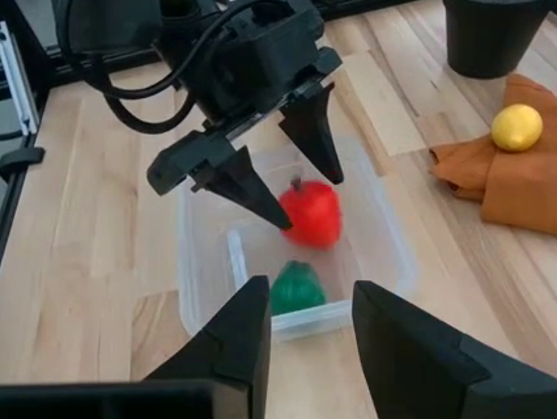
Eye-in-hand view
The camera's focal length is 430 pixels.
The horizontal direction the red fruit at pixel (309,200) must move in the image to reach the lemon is right.
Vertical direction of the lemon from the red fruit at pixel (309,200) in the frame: up
